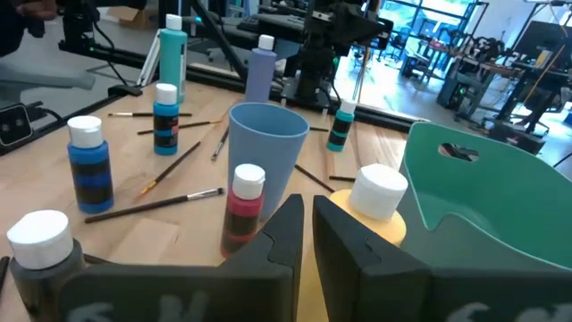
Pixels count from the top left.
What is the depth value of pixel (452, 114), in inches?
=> About 178.5 in
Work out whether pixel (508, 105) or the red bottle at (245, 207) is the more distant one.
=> Pixel (508, 105)
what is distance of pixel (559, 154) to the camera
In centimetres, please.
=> About 360.0 cm
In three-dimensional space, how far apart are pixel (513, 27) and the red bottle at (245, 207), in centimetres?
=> About 564.5 cm
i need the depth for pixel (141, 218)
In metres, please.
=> About 0.311 m
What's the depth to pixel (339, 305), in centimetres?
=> About 7.9 cm
